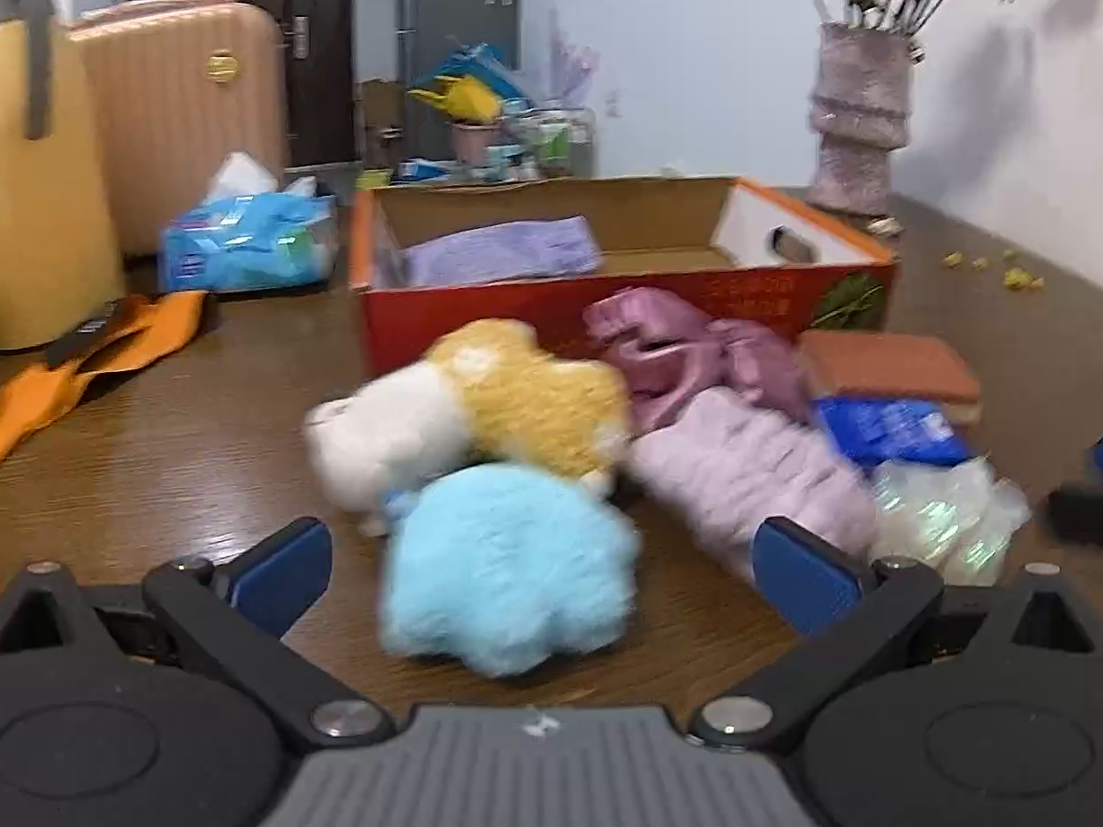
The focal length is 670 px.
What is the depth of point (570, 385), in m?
0.279
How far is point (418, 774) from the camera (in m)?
0.050
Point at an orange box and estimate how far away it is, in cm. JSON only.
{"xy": [689, 236], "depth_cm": 59.0}
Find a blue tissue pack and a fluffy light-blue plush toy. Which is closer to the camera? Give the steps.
Blue tissue pack: pixel (257, 240), depth ≈ 47.6 cm
Fluffy light-blue plush toy: pixel (510, 571), depth ≈ 21.0 cm
Compare the depths: 21.0 < 47.6
Answer: fluffy light-blue plush toy
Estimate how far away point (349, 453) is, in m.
0.255
